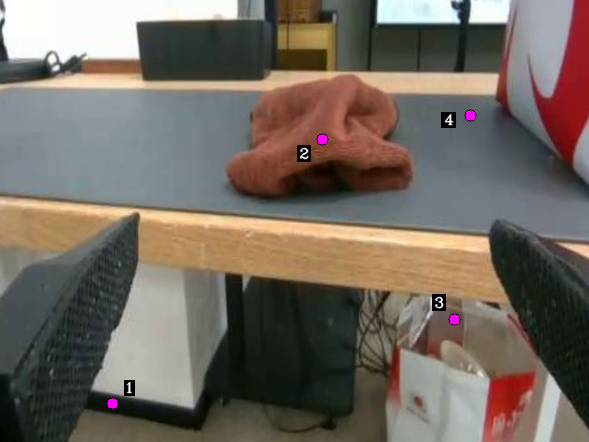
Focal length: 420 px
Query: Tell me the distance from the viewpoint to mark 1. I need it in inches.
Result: Roughly 48.9 in from the viewpoint.
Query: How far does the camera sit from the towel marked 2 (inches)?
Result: Around 9.7 in.
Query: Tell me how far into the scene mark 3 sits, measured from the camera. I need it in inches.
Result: About 45.5 in from the camera.
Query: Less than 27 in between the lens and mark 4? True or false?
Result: True
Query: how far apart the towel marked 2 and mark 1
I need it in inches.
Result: roughly 48.3 in
